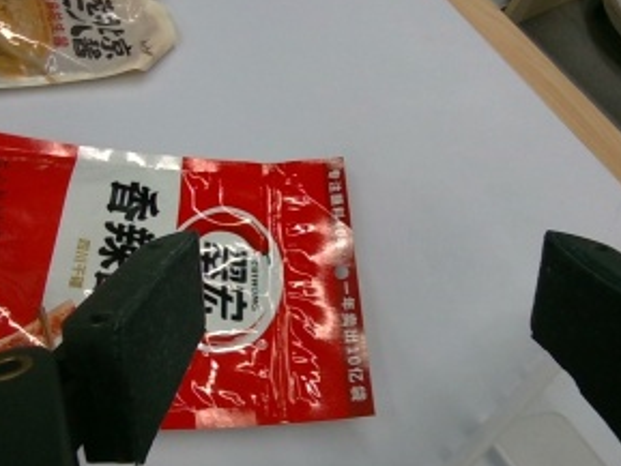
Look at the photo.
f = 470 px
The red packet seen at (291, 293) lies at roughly 259 millimeters from the camera.
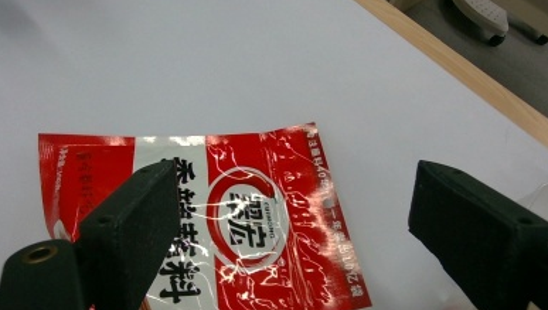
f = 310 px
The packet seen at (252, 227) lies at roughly 234 millimeters from the camera.
